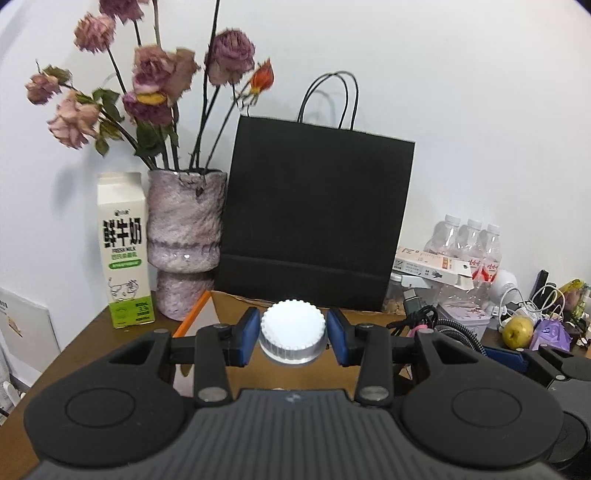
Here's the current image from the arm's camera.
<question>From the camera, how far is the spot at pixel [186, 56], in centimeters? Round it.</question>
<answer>24 cm</answer>
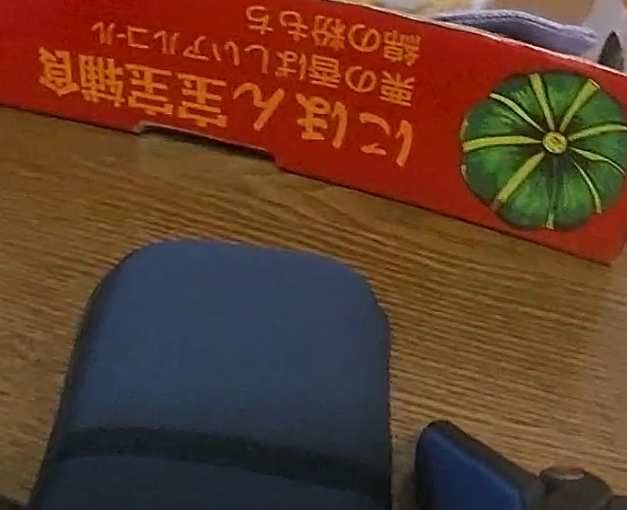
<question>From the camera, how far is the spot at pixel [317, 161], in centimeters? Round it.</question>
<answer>25 cm</answer>
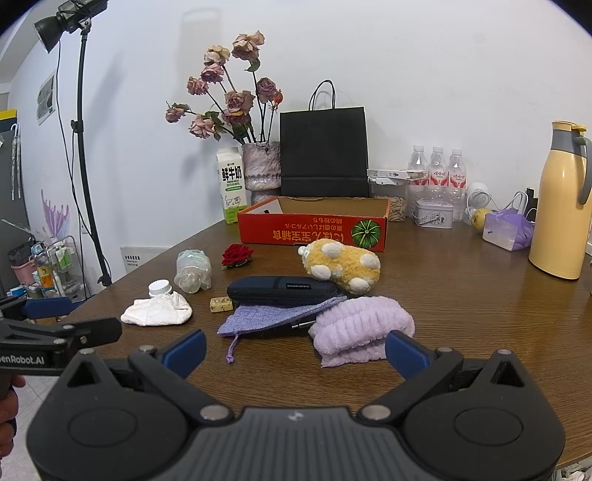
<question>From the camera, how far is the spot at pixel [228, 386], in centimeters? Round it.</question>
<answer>24 cm</answer>
